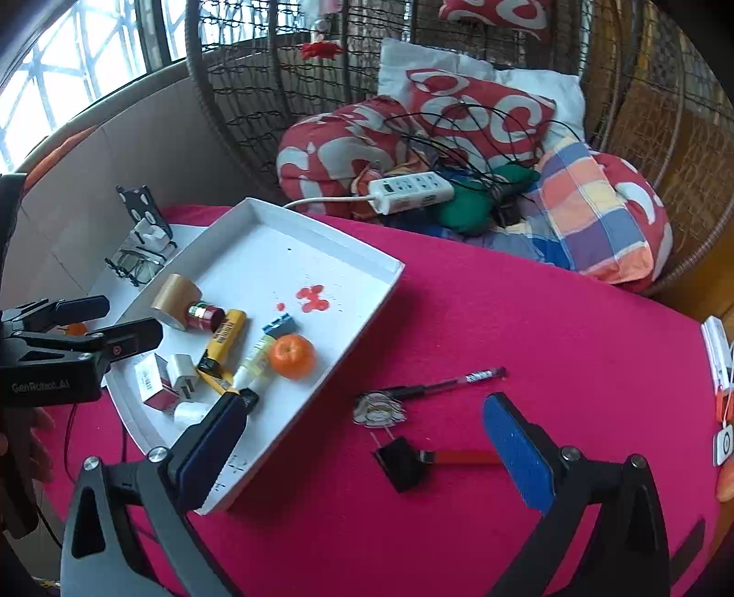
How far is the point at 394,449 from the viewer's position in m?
0.204

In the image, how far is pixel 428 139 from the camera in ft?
1.783

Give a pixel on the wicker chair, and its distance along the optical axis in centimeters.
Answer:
(275, 83), 40.8 centimeters

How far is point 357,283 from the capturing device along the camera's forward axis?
31.3 cm

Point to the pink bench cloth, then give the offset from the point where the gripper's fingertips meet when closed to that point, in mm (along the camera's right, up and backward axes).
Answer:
(528, 322), offset (182, 22, -150)

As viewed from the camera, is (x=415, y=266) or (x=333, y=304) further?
(x=415, y=266)

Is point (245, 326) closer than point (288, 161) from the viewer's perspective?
Yes

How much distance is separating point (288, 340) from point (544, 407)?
255mm

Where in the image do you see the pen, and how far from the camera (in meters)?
(441,384), 0.245 meters

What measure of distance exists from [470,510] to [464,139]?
0.681 meters

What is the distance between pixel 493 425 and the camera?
0.097 metres

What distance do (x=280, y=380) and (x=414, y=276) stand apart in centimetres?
18.5

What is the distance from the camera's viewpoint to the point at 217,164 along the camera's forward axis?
0.551 meters

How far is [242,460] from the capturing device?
21.2 centimetres

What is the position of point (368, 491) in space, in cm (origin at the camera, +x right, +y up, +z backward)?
(0.3, -15.1, -20.0)

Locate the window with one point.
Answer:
(69, 87)

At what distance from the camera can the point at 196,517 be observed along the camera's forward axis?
177 millimetres

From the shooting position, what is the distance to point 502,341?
26.9 cm

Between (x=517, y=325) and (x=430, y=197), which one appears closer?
(x=517, y=325)

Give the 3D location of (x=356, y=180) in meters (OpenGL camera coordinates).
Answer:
(-0.012, 0.190, -0.385)

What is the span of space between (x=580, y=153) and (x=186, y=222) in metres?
0.749

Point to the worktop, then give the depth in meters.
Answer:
(551,322), 0.276 meters
